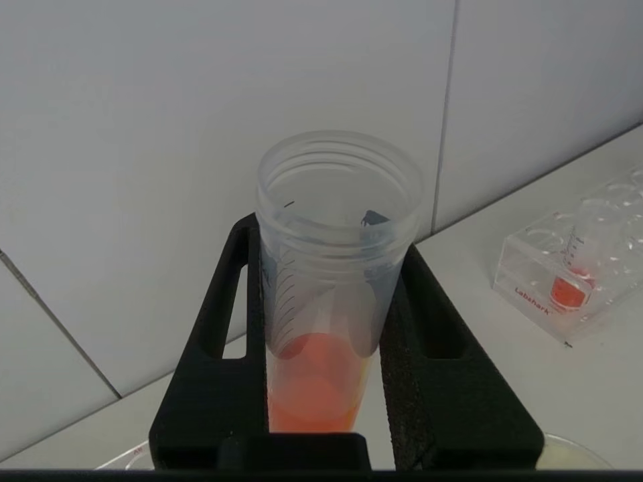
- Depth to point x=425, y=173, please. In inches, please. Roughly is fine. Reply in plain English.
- About 19 inches.
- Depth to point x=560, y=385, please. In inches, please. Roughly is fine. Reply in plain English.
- About 16 inches.
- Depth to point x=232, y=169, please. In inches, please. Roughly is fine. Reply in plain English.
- About 13 inches.
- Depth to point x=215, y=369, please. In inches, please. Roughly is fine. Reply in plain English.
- About 3 inches.
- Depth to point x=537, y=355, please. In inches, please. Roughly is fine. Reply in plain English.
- About 17 inches.
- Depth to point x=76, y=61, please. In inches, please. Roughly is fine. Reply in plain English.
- About 9 inches.
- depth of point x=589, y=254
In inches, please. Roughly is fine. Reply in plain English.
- About 14 inches from the camera.
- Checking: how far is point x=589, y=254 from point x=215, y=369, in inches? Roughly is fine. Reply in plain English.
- About 15 inches.
